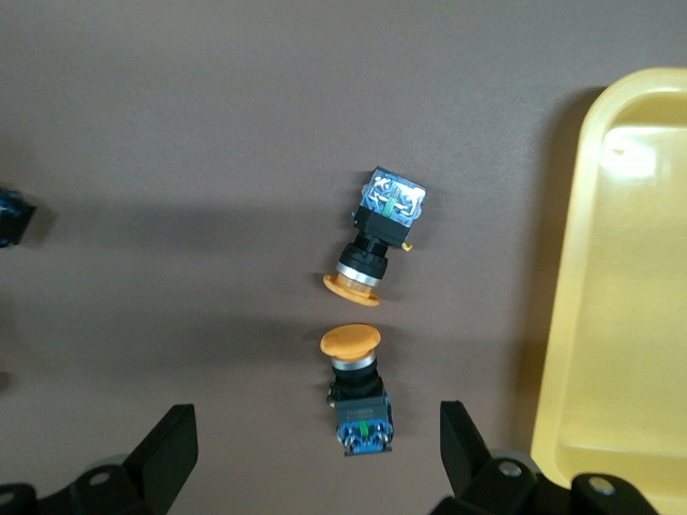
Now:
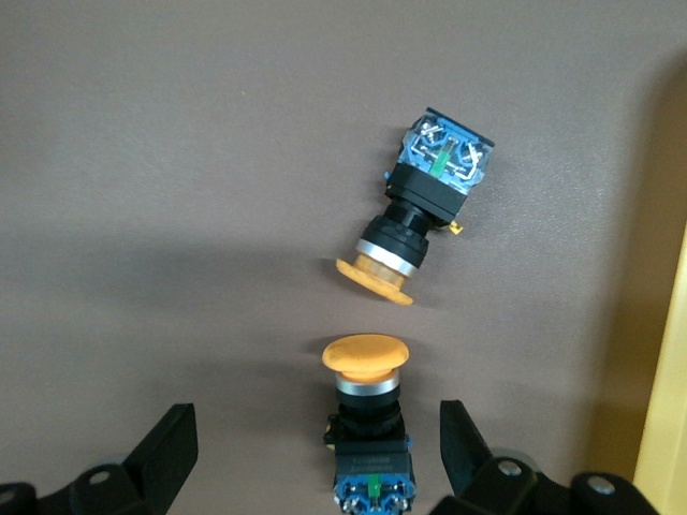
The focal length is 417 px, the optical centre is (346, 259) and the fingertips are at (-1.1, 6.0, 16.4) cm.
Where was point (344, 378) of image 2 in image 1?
[337, 359]
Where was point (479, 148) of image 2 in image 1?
[417, 192]
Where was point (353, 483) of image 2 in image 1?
[349, 427]
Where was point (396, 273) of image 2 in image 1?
[365, 285]
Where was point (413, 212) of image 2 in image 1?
[374, 241]
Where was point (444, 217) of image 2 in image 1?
[396, 243]
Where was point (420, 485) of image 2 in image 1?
[396, 425]
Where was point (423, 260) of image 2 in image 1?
[385, 271]
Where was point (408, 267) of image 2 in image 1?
[373, 281]
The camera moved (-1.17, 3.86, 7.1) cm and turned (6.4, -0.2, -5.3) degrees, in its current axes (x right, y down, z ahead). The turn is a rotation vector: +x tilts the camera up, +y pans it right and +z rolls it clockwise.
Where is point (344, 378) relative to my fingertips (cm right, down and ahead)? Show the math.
In image 1: (337, 359)
Lens distortion: small
Corrected for the turn = (337, 359) rotated by (-6.4, 0.2, 5.3) degrees = (326, 408)
Parallax in y = 408 - 378 = 30 px
Pixels from centre = 408 - 259 = 149 px
Depth = (focal length · move down - pixels from centre · move ahead) / parallax = (417 · 3.86 - 149 · 7.1) / 30 = (1609.62 - 1057.9) / 30 = 551.72 / 30 = 18.4 cm
Right of the camera = (x - centre x) · depth / focal length = (344 - 346) · 18.4 / 417 = -0.1 cm
Down from the camera = (y - centre y) · depth / focal length = (378 - 259) · 18.4 / 417 = 5.3 cm
From the fingertips = (right, down, depth) - fingertips = (-0.1, 5.3, 18.4) - (-1.1, 6.0, 16.4) = (1.0, -0.7, 2.0) cm
Would the fingertips close on that exact spot? no
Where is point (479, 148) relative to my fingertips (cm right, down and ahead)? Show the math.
In image 1: (417, 192)
Lens distortion: small
Corrected for the turn = (417, 192) rotated by (-6.4, 0.2, 5.3) degrees = (421, 246)
Parallax in y = 246 - 148 = 98 px
Pixels from centre = 246 - 259 = -13 px
Depth = (focal length · move down - pixels from centre · move ahead) / parallax = (417 · 3.86 - (-13) · 7.1) / 98 = (1609.62 - (-92.3)) / 98 = 1701.92 / 98 = 17.4 cm
Right of the camera = (x - centre x) · depth / focal length = (479 - 346) · 17.4 / 417 = 5.5 cm
Down from the camera = (y - centre y) · depth / focal length = (148 - 259) · 17.4 / 417 = -4.6 cm
From the fingertips = (right, down, depth) - fingertips = (5.5, -4.6, 17.4) - (-1.1, 6.0, 16.4) = (6.6, -10.6, 1.0) cm
Would the fingertips close on that exact spot? no
